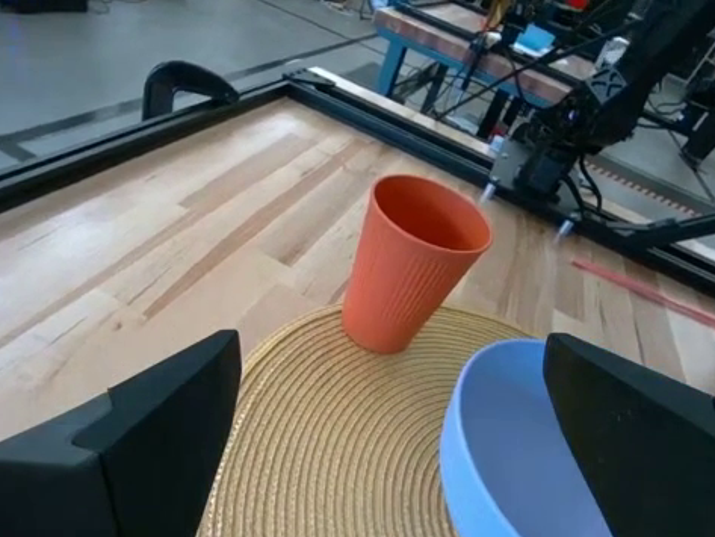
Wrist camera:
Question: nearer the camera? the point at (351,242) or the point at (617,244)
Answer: The point at (351,242)

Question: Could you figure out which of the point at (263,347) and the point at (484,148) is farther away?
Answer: The point at (484,148)

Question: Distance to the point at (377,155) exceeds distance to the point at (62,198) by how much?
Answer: About 265 millimeters

